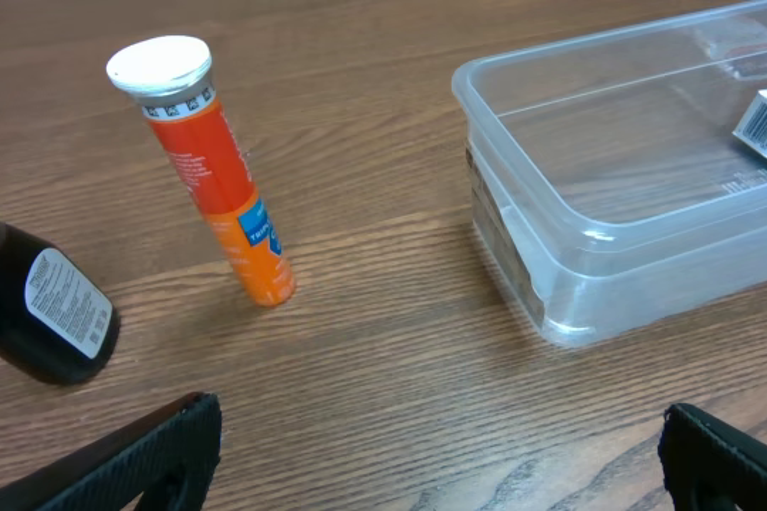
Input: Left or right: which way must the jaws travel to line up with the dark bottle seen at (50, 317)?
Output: Left.
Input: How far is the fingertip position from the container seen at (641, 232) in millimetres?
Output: 115 mm.
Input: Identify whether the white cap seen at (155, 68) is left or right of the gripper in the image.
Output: Left.
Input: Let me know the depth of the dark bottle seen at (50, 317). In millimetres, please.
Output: 203 mm.
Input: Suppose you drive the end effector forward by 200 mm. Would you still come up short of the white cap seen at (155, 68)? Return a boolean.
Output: False
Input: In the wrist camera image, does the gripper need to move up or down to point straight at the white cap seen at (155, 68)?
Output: Up.
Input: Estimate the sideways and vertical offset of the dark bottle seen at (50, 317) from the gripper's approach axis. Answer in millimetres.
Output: Left 173 mm, down 42 mm.
